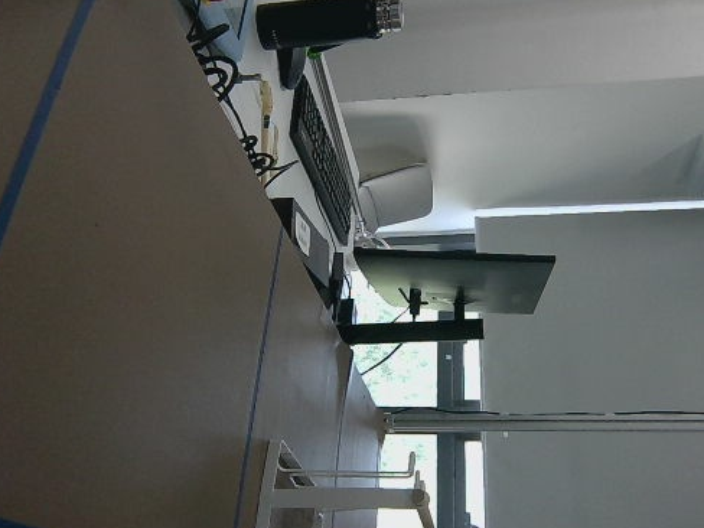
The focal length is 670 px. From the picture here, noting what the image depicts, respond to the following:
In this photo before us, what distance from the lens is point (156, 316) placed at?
0.509 meters

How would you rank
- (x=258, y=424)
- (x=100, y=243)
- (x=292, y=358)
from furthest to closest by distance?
(x=292, y=358) > (x=258, y=424) > (x=100, y=243)

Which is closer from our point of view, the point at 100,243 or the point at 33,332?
the point at 33,332

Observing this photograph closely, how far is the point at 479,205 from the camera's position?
115.78 inches

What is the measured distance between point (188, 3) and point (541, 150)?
201.1 centimetres

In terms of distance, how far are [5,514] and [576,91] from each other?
2.280 m

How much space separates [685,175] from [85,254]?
2.702 meters

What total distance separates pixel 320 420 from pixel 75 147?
0.635 meters

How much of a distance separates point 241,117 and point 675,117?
1930mm

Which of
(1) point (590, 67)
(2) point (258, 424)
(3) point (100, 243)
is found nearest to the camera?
(3) point (100, 243)

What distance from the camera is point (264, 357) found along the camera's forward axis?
0.740m

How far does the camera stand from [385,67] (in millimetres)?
2445

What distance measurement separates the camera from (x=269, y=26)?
1062 mm

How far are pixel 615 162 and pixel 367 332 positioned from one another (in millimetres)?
1725

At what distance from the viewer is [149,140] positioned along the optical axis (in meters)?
0.506

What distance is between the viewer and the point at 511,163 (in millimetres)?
2657

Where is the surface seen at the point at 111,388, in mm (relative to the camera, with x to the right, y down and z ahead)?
(-158, 83, 447)

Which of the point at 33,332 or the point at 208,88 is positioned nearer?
the point at 33,332

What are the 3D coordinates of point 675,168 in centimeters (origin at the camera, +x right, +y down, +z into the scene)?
(127.7, -37.9, 261.3)

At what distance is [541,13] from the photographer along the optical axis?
2407mm

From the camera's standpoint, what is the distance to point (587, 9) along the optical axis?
2373 millimetres

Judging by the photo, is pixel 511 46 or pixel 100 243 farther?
pixel 511 46

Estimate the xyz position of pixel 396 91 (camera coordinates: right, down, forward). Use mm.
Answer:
(157, -614, 2398)
